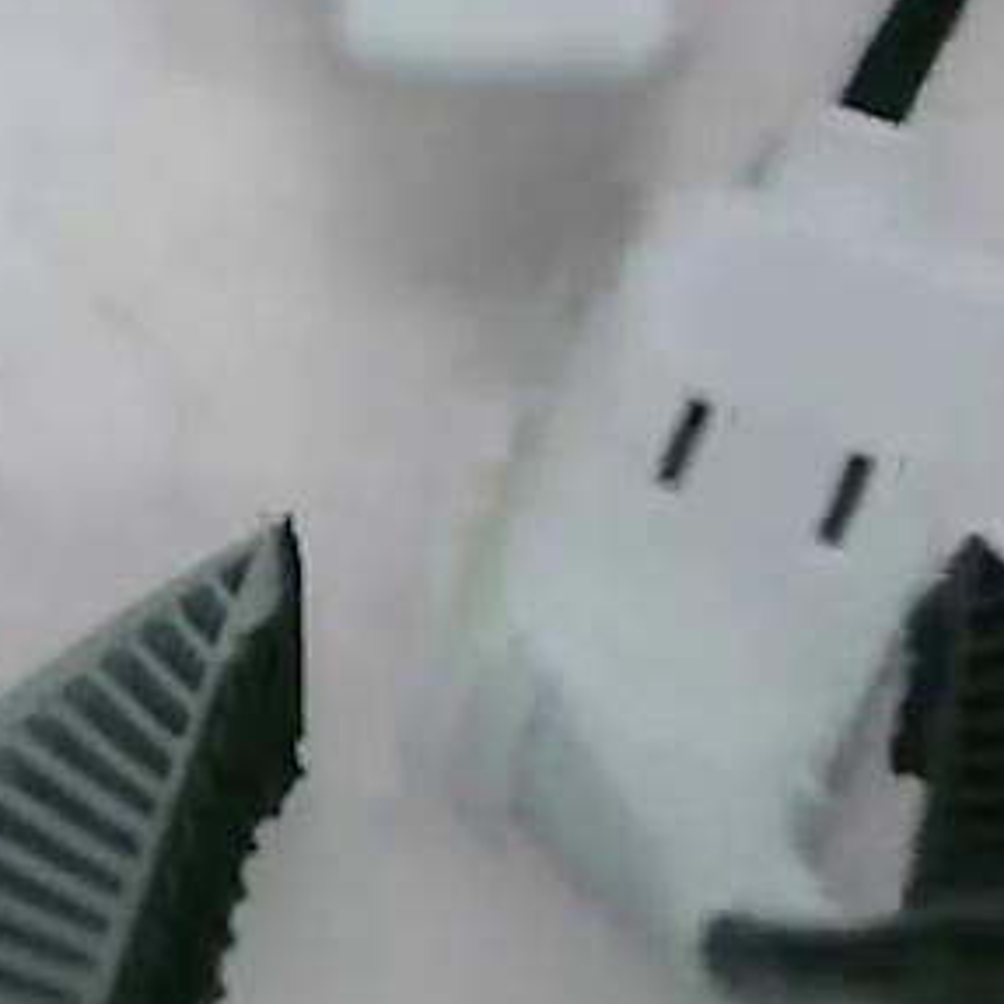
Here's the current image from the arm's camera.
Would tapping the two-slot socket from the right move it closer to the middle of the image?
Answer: yes
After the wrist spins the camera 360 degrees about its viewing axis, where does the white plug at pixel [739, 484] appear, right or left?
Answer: right
